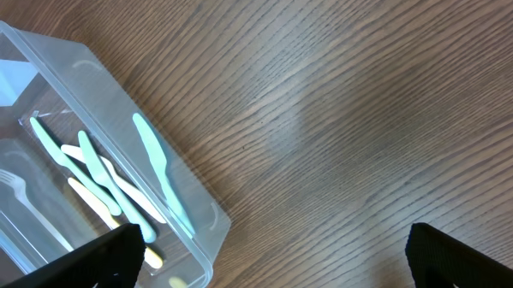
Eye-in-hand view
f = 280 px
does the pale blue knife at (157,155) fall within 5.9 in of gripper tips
no

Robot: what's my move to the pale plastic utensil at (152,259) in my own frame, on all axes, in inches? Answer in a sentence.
It's 6.5 in left, 9.6 in down and 7.8 in forward.

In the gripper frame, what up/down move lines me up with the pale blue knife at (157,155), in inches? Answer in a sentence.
The TCP, moving up or down in the gripper's own frame to center on the pale blue knife at (157,155), needs to go 3.8 in down.

